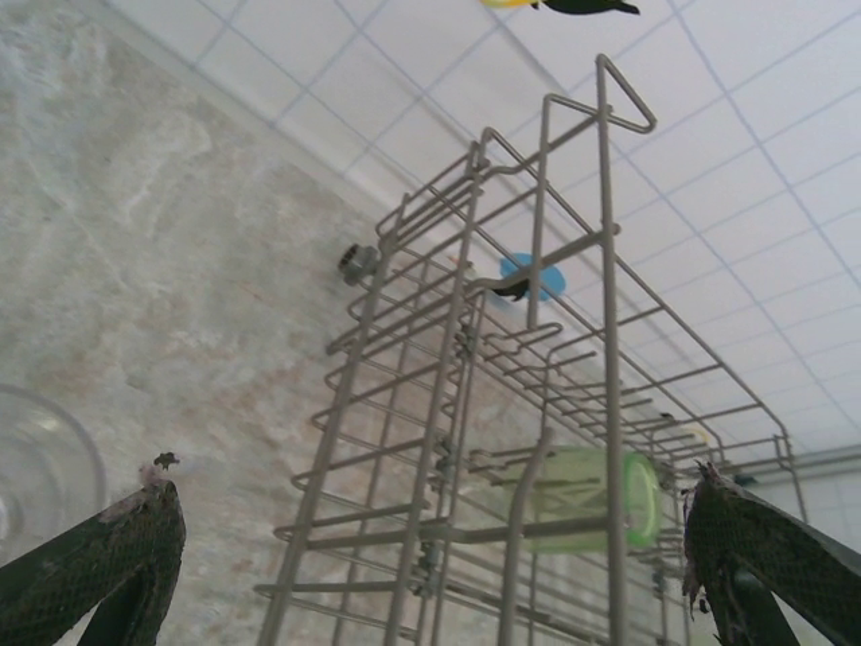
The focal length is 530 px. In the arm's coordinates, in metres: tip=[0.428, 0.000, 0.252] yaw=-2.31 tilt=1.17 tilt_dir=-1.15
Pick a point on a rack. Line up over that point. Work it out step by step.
Rack: at (408, 548)
Going straight down, the gripper lands at: (89, 584)
Gap right in the picture ≈ 0.065 m
Gap up in the picture ≈ 0.007 m
Picture right, in the arm's axes = (cos(yaw), sin(yaw)) = (cos(-2.31), sin(-2.31)) = (-0.674, -0.739)
Picture up, in the arm's axes = (-sin(yaw), cos(yaw)) = (0.739, -0.674)
Move = gap right × picture right + gap up × picture up = 0.065 × (-0.674, -0.739) + 0.007 × (0.739, -0.674) = (-0.039, -0.053) m
New position = tip + move = (0.428, 0.000) + (-0.039, -0.053) = (0.389, -0.053) m
Distance to move = √((-0.039)² + (-0.053)²) = 0.066 m
Lined up already (within 0.02 m)? 0.066 ≥ 0.02, so no
